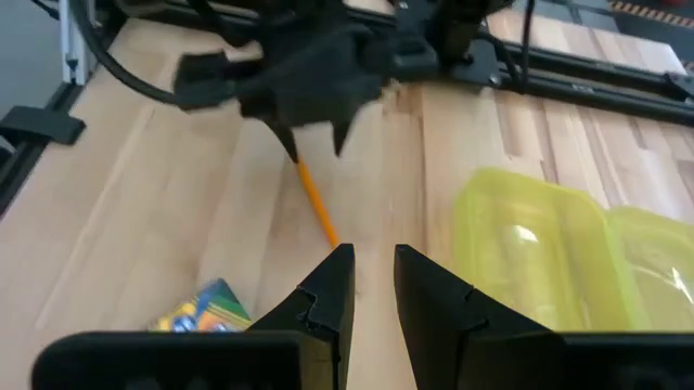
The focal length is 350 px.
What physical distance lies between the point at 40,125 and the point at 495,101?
46.2cm

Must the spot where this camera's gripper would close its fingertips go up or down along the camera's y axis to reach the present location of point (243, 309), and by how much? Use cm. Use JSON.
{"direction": "down", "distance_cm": 6.1}

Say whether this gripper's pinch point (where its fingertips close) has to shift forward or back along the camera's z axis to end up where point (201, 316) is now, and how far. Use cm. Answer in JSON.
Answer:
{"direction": "forward", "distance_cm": 12.4}

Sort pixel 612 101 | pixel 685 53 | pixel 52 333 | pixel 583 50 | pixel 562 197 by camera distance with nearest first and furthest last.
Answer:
pixel 52 333
pixel 562 197
pixel 612 101
pixel 583 50
pixel 685 53

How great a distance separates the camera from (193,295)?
0.256 m

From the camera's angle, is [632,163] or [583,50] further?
[583,50]

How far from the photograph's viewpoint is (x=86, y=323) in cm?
23.4

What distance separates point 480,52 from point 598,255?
25.7cm

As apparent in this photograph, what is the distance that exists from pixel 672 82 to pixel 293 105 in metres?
0.561

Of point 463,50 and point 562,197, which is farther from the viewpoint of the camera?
point 463,50

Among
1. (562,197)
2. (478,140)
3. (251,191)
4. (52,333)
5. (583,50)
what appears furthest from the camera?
(583,50)

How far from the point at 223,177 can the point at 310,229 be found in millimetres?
90

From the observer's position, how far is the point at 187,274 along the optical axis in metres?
0.262

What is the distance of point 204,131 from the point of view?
33.0 cm

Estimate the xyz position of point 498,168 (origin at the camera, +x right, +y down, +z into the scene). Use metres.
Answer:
(0.164, -0.030, 0.369)

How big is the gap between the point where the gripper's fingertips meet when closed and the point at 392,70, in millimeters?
163

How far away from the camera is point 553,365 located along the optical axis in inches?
1.56

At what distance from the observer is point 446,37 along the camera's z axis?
1.251 ft

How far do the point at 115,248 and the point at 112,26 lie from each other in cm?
25.2

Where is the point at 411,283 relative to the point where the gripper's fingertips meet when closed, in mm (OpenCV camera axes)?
(7, 4, -20)

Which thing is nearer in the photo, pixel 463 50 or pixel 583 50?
pixel 463 50

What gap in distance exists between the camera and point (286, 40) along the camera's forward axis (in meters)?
0.194

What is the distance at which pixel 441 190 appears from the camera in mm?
343

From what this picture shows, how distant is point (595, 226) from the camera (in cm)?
32.5

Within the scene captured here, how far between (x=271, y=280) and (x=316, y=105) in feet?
0.461

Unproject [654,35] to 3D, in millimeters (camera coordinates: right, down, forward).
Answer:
(2079, -1078, 2321)

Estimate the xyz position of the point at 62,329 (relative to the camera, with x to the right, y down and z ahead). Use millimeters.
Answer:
(-186, 88, 230)
